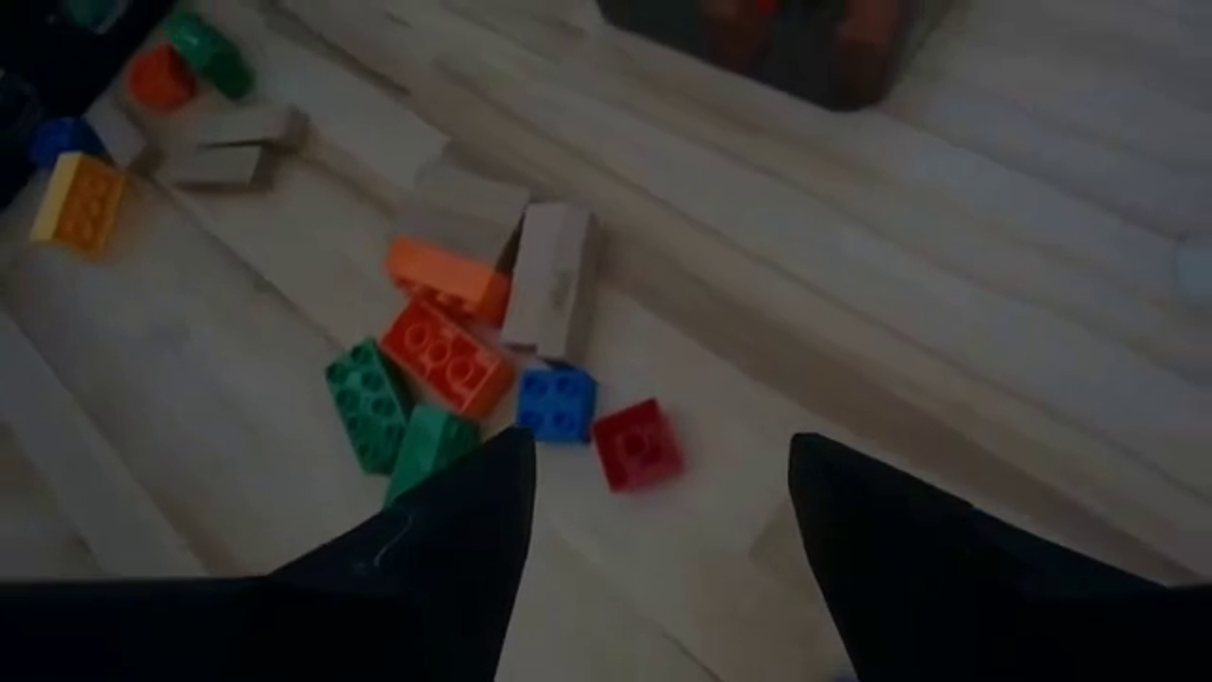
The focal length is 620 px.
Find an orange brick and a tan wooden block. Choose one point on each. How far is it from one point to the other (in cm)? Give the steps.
Orange brick: pixel (444, 357), depth ~ 30.6 cm
Tan wooden block: pixel (267, 124), depth ~ 39.3 cm
Offset in the image plane ~ 20.3 cm
Depth offset = 39.3 - 30.6 = 8.7 cm
Distance = sqrt(offset in the image plane**2 + depth offset**2) = sqrt(20.3**2 + 8.7**2) = 22.1 cm
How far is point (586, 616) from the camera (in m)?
0.272
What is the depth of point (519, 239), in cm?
32.2
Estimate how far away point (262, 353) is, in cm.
36.2
